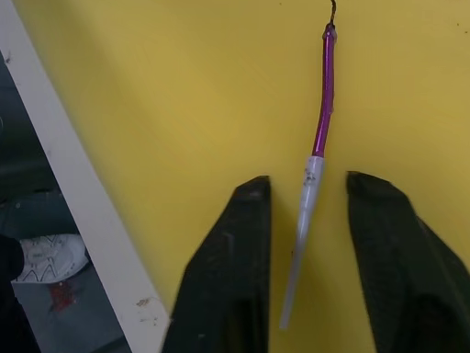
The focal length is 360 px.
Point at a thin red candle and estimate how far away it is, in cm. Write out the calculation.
Pixel: (326, 104)
Opposite edges: (292, 309), (334, 24)
Size in the image = √((334 − 292)² + (309 − 24)²) = 288 px
Actual size ≈ 8.8 cm
Distance from the camera = focal length × actual size / size in the image = 360 × 8.8 / 288 = 11.0 cm
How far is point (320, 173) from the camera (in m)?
0.104
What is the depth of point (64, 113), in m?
0.129
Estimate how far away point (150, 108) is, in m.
0.123
